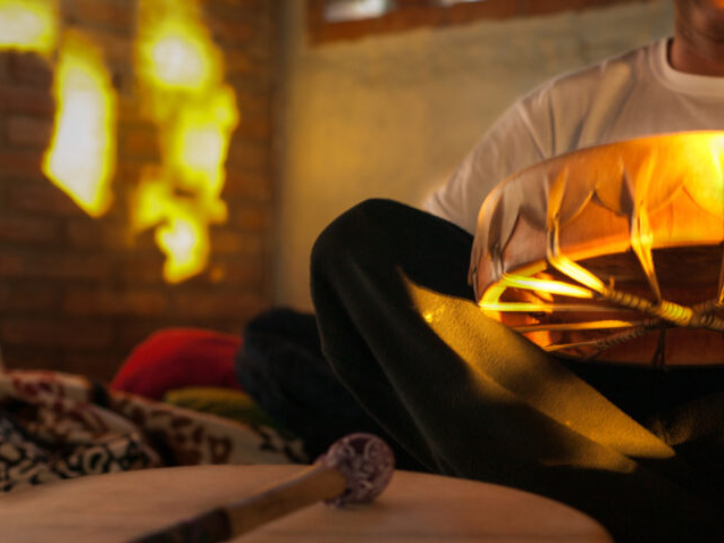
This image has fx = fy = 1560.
camera-to-frame drum near (x=687, y=247) distance = 1.3 metres
the spot at (x=98, y=351) distance to camera = 3.3 metres
nearer of the cushion near (x=178, y=361) and the drum mallet near (x=242, y=517) = the drum mallet
estimated depth of the spot at (x=45, y=319) = 3.2 metres
the spot at (x=579, y=106) observed depth = 1.8 metres
the spot at (x=579, y=106) ↔ the drum mallet near (x=242, y=517) distance = 0.9 metres
camera-to-spot at (x=717, y=222) distance = 1.2 metres
